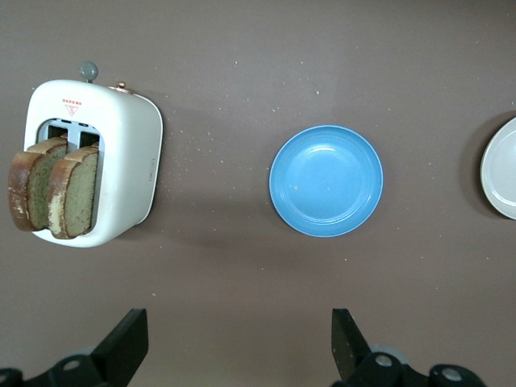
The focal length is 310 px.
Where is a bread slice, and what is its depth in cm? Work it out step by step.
Pixel: (33, 164)
Endpoints: (20, 229), (42, 141)
Span in the image = sqrt((42 - 20)**2 + (229 - 141)**2) = 91 px
Physical span ~ 10.6 cm
Distance = focal length * physical span / span in the image = 310 * 10.6 / 91 = 36.1 cm
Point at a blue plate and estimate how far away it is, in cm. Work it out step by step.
Pixel: (326, 175)
Endpoints: (269, 181), (382, 181)
Span in the image = 382 - 269 = 113 px
Physical span ~ 19.9 cm
Distance = focal length * physical span / span in the image = 310 * 19.9 / 113 = 54.6 cm
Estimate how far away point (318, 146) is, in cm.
55.1
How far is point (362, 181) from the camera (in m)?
0.561
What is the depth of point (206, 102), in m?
0.545
